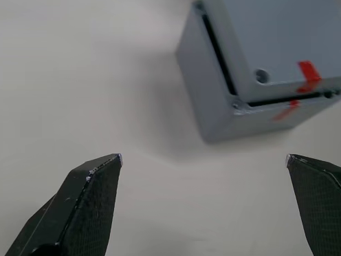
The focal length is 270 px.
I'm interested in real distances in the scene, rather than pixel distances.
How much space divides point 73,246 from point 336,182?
0.068 meters

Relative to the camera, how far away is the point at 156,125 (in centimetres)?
16.1

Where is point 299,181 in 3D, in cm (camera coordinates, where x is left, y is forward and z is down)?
(-4.4, 9.0, 1.8)

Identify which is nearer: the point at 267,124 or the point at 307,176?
the point at 307,176

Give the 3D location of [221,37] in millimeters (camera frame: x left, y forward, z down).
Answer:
(-26, 139, -46)

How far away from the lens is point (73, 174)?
0.075m

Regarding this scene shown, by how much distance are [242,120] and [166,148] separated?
45 millimetres

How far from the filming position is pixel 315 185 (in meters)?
0.079

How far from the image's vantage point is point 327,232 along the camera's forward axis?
7.1cm

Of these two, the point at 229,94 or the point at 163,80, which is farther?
the point at 163,80

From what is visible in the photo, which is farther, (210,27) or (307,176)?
(210,27)

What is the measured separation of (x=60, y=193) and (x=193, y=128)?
4.30 inches

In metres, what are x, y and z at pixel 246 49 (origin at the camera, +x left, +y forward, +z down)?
(-0.036, 0.128, -0.037)

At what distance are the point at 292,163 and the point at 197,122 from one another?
79mm

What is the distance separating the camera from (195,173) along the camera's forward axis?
0.154 metres

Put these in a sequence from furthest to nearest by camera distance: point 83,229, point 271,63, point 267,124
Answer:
point 267,124 → point 271,63 → point 83,229

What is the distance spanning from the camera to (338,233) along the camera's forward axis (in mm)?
67

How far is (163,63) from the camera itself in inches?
7.11

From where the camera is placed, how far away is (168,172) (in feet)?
0.494

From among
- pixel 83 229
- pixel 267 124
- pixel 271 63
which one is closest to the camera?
pixel 83 229

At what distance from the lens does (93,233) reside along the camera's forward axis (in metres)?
0.070

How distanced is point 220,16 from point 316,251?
113 millimetres
